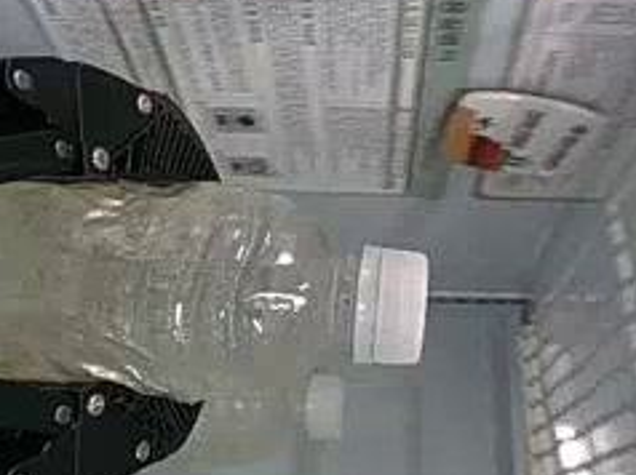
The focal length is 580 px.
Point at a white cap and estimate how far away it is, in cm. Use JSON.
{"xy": [391, 313], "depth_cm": 15.0}
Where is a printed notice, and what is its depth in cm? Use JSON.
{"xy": [281, 44], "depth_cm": 21.9}
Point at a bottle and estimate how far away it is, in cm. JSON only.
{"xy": [175, 292], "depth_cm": 13.2}
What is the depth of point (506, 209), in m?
0.319
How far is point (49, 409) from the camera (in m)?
0.117
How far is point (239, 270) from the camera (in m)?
0.136
